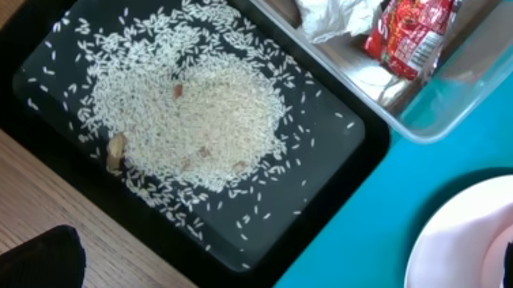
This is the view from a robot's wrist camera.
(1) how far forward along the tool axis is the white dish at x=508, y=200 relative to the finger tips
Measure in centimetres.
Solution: Around 22.5 cm
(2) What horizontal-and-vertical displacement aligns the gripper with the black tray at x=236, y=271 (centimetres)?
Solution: Left: 5.0 cm; down: 21.9 cm
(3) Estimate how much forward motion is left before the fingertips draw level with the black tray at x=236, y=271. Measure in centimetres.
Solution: Around 19.3 cm
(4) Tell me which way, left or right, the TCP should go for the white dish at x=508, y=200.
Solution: Right
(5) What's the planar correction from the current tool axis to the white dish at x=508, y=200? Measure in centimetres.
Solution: Right: 17.9 cm; down: 17.2 cm
